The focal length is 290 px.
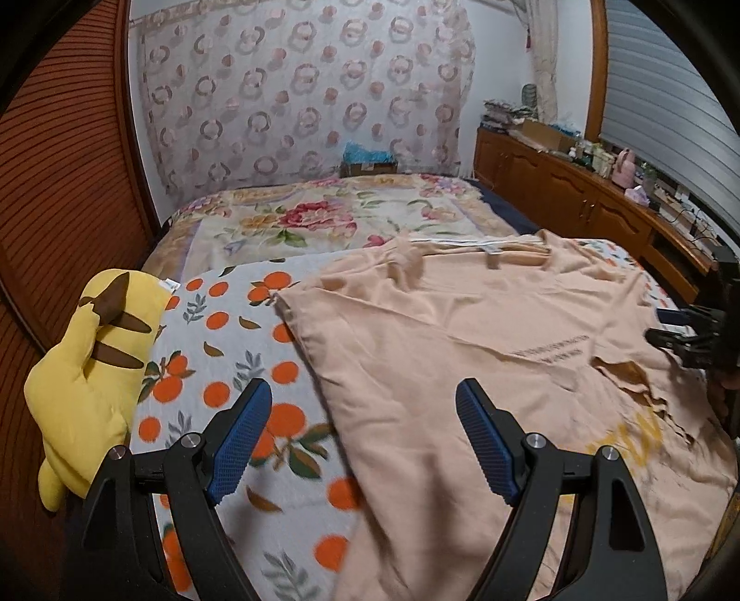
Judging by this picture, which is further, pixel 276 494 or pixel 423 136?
pixel 423 136

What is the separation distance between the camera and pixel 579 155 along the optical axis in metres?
1.16

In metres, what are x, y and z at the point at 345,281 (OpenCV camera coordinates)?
(-0.013, -0.023, 0.222)

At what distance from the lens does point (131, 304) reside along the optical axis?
32.3 cm

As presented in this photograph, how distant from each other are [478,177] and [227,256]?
1.94m

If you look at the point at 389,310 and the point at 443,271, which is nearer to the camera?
the point at 389,310

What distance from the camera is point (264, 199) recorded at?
105.4 cm

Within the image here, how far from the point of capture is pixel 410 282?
9.47 inches

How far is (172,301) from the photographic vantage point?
0.23m

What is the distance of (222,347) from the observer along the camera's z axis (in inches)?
7.72

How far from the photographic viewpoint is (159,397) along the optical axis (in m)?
0.16

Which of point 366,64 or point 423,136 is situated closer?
point 366,64

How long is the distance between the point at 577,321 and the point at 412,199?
943 millimetres

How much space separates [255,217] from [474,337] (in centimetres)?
93.8

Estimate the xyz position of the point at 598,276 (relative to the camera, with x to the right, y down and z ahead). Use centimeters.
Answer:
(29.6, -4.4, 26.8)

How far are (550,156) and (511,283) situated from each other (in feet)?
5.08

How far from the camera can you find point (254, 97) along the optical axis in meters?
1.31

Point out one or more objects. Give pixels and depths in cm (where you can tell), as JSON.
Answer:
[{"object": "orange-print sheet", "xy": [222, 370], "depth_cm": 18.3}, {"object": "floral blanket", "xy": [296, 221], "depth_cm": 90.4}, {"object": "slatted wooden wardrobe", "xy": [56, 185]}, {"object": "wooden counter", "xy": [577, 193], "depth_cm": 107.0}, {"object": "yellow plush toy", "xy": [88, 365]}, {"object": "peach T-shirt", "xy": [462, 351], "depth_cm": 19.5}]
